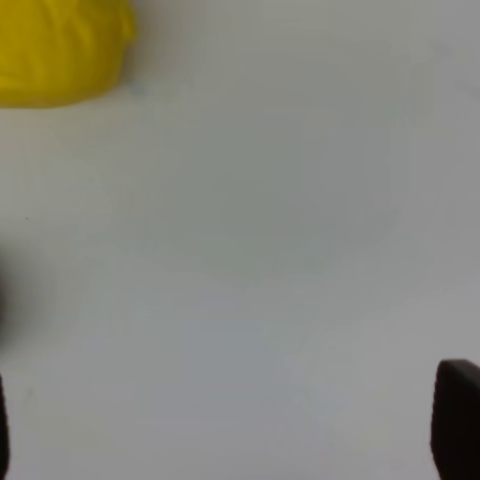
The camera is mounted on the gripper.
Operator: Is the lemon at 27,51 still farther away than 9 in along the line the tool tip is pointing?
A) No B) Yes
Robot: A)
Operator: how much to move the arm left or right and up or down so it lines up with the lemon at 27,51
A) 3 in to the right; 2 in down B) 3 in to the left; 2 in up C) 3 in to the left; 2 in down D) 3 in to the right; 2 in up
Robot: B)
